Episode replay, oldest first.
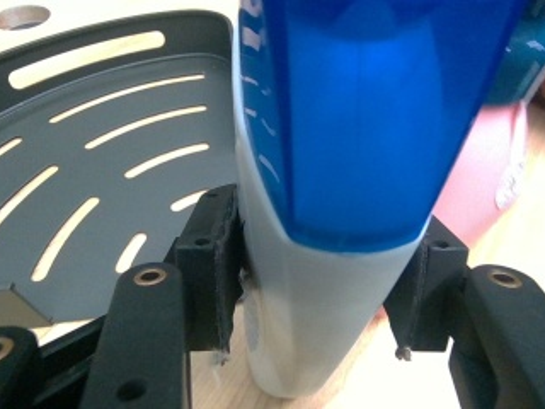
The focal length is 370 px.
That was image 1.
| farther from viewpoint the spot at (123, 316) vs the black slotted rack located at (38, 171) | black slotted rack located at (38, 171) |
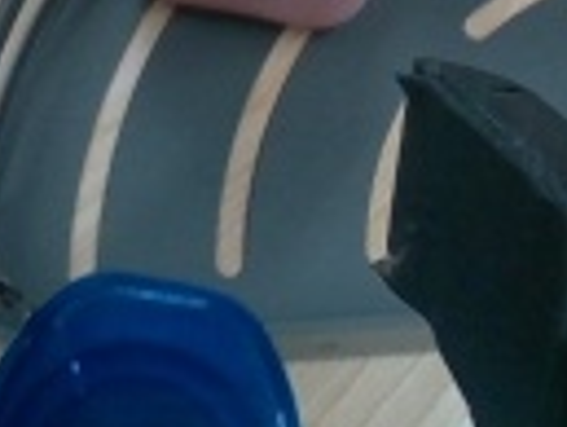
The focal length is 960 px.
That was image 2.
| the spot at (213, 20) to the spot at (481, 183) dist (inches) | 8 |
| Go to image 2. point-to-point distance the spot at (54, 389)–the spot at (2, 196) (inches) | 7 |
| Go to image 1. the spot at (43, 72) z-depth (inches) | 11 |
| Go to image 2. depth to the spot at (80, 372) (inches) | 4 |
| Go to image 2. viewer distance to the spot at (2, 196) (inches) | 10 |
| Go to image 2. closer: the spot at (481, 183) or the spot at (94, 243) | spot at (481, 183) |
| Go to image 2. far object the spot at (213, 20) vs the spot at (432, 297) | spot at (213, 20) |
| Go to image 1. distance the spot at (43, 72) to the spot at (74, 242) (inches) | 6 |
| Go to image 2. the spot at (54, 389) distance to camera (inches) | 4 |
